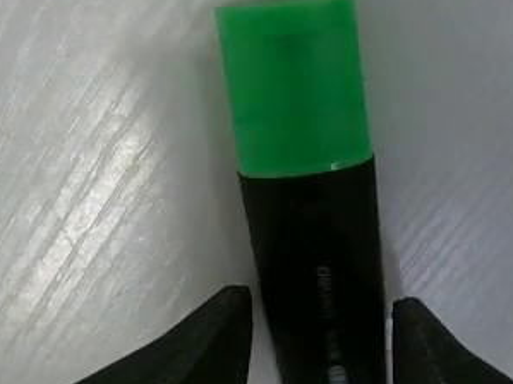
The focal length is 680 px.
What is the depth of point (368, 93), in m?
0.14
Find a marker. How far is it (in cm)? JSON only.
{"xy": [294, 47], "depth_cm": 12.3}
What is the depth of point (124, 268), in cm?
14.9
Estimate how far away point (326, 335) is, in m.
0.14
